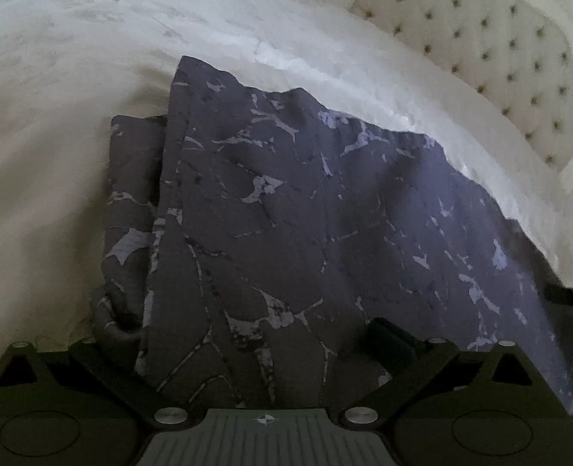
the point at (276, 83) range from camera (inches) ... 13
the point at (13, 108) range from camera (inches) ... 6
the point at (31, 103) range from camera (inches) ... 6
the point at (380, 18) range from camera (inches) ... 45
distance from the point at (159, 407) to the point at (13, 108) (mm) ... 208
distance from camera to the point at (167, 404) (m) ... 0.06
